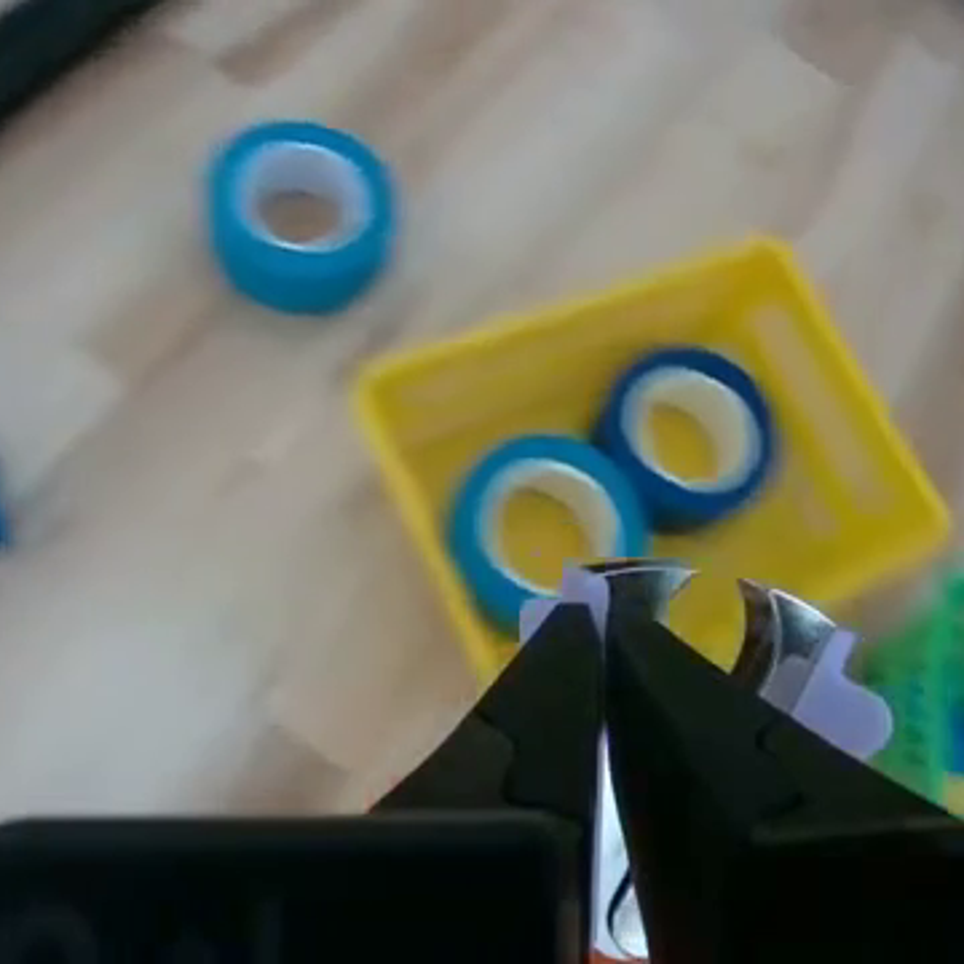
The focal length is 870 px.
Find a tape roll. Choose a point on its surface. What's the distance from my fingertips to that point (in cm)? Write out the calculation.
Where the fingertips would meet: at (605, 643), depth ≈ 11.0 cm
Tape roll: at (290, 156), depth ≈ 28.8 cm
Ahead = object depth - fingertip depth = 28.8 - 11.0 = 17.8 cm
Right of the fingertips ≈ -8.8 cm
Down from the fingertips ≈ -13.0 cm
Distance = √(ahead² + right² + down²) = √(17.8² + (-8.8)² + (-13.0)²) = 23.7 cm
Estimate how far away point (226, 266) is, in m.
0.29
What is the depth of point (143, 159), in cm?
30.1
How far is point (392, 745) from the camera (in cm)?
26.0
